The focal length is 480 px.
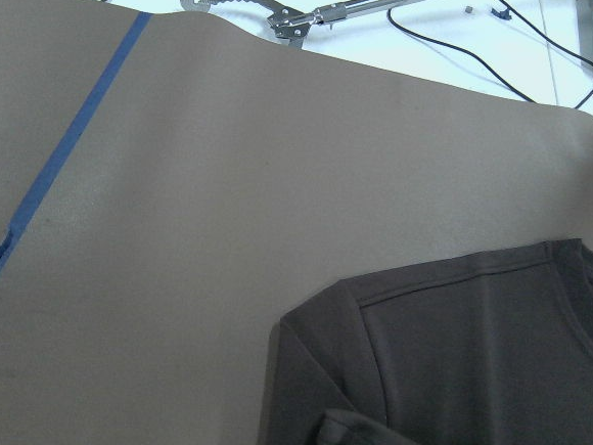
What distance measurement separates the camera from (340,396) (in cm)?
23.1

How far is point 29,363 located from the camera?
0.719 feet

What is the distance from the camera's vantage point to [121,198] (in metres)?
0.273

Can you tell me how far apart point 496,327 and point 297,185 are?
0.140m

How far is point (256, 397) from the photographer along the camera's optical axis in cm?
22.6

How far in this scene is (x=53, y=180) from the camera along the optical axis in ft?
0.895

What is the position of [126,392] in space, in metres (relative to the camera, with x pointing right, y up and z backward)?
(-0.079, -0.079, -0.219)

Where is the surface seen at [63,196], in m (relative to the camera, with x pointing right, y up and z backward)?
(-0.132, 0.015, -0.268)

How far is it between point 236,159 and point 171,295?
0.098 meters

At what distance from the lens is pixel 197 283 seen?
0.827 ft

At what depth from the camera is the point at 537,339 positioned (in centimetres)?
26.4

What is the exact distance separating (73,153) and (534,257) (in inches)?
11.29

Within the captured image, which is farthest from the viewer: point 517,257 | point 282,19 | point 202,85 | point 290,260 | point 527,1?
point 527,1

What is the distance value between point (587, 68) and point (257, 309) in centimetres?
54.9

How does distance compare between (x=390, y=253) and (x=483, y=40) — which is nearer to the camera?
(x=390, y=253)

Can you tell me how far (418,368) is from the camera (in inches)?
9.59

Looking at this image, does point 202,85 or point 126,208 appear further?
point 202,85

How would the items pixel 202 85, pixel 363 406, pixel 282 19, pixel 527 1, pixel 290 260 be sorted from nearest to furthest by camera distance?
1. pixel 363 406
2. pixel 290 260
3. pixel 202 85
4. pixel 282 19
5. pixel 527 1

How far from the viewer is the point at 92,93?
0.312 metres

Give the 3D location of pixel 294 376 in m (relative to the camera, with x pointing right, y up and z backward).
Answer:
(-0.001, -0.076, -0.234)

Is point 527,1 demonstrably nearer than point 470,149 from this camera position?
No

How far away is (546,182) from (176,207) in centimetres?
24.6

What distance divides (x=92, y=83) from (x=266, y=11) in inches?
11.11
